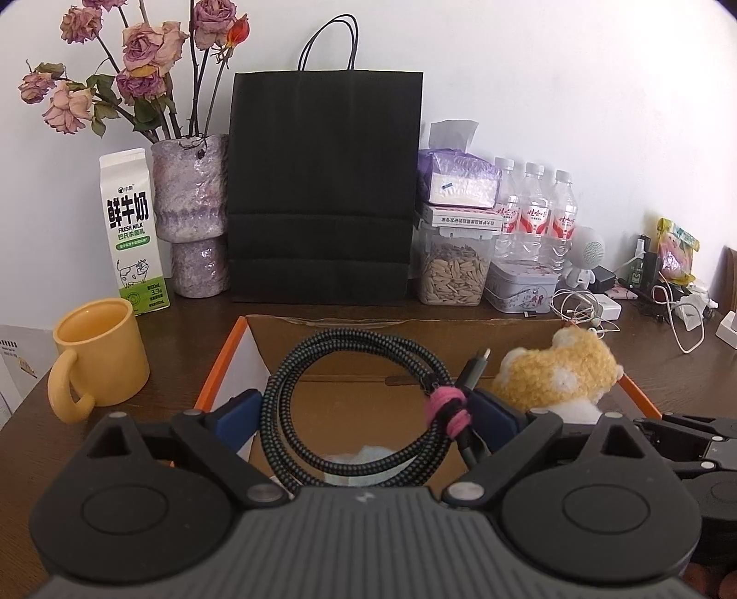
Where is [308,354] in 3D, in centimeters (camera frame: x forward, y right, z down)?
(16.0, -2.7, 2.2)

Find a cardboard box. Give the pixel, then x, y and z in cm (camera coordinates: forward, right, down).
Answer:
[345,414], at (28.9, -1.8, 9.3)

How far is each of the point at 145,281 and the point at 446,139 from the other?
46.8cm

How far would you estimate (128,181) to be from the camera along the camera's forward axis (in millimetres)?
347

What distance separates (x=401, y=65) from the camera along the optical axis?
1.449 ft

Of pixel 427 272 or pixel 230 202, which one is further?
pixel 427 272

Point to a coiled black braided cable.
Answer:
(294, 392)

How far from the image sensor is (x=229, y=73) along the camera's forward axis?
42.2cm

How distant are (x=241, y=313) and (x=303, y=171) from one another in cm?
20.6

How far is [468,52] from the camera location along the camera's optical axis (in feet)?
1.42

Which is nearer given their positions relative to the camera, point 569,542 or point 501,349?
point 569,542

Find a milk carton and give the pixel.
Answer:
[131,231]

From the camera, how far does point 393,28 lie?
0.41 metres

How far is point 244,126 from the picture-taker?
0.38 m

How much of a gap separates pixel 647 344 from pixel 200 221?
0.70 metres

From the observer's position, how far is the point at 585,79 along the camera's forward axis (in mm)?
441

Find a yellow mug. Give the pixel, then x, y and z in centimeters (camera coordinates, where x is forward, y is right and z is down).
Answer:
(99,350), at (23.5, -23.5, 3.8)

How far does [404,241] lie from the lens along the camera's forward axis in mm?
451

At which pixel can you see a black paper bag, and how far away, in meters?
[323, 184], 0.422 meters

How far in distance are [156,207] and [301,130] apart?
22.8 centimetres

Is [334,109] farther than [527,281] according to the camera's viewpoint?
No

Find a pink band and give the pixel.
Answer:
(437, 401)

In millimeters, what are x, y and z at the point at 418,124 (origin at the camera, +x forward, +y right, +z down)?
(384, 65, -229)
